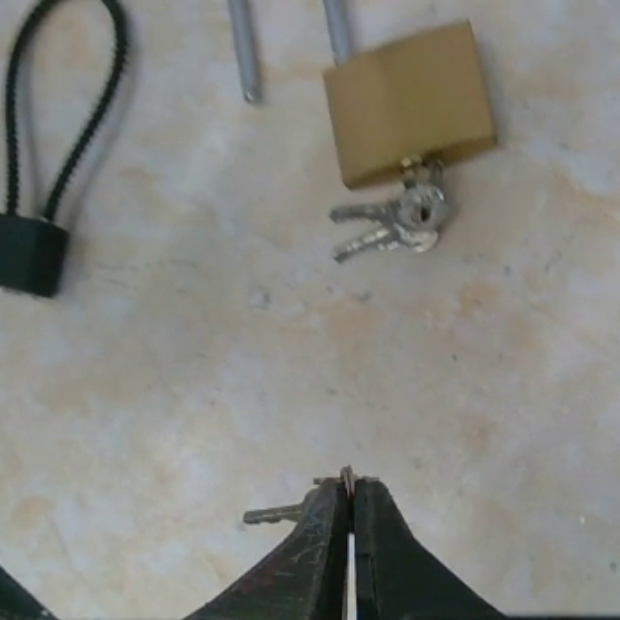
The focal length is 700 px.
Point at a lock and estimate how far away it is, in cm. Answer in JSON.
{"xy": [408, 102], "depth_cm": 24.3}
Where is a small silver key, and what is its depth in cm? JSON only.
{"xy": [414, 216], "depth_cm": 25.0}
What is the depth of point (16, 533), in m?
0.306
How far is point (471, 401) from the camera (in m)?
0.250
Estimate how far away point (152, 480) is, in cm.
28.7
